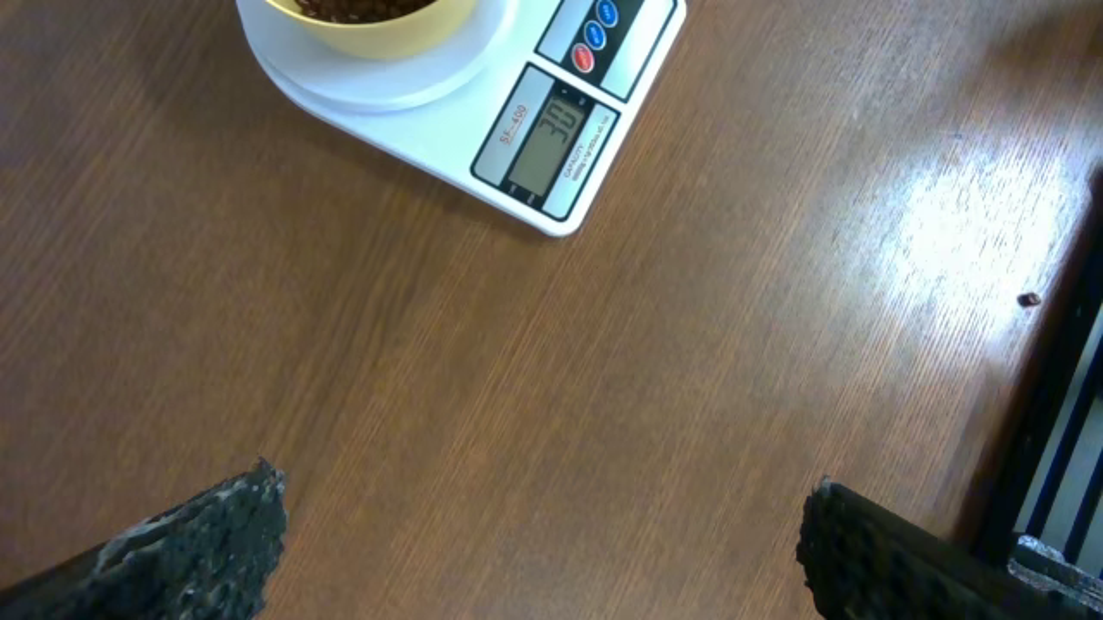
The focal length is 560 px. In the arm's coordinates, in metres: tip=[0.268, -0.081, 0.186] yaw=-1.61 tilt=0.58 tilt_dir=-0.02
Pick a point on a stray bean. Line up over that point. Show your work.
Stray bean: at (1029, 300)
Spot straight below the gripper: (554, 421)
Offset right in the image: about 0.262 m
Offset up in the image: about 0.067 m
Image right, in the arm's axes = (cos(yaw), sin(yaw)) = (cos(-1.61), sin(-1.61)) = (-0.039, -0.999)
Image up, in the arm's axes = (-sin(yaw), cos(yaw)) = (0.999, -0.039)
Move = offset right * image right + offset up * image up = 0.262 * (-0.039, -0.999) + 0.067 * (0.999, -0.039) = (0.057, -0.264) m
New position = tip + move = (0.268, -0.081) + (0.057, -0.264) = (0.325, -0.345) m
Length of the move = sqrt(0.057^2 + (-0.264)^2) = 0.270 m
Lined up already (within 0.02 m)? 0.270 >= 0.02, so no
